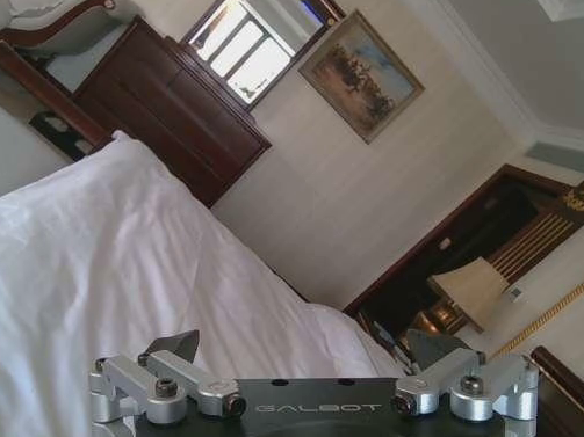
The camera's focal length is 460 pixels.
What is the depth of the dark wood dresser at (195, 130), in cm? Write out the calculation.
Actual size ≈ 114.0 cm
Edges: (106, 56), (244, 171)
Apparent size = √((244 - 106)² + (171 - 56)²) = 180 px
Distance = focal length · actual size / apparent size = 460 · 114.0 / 180 = 291.3 cm
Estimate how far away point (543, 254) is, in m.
2.79
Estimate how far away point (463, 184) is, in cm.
384.7
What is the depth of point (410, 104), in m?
3.59
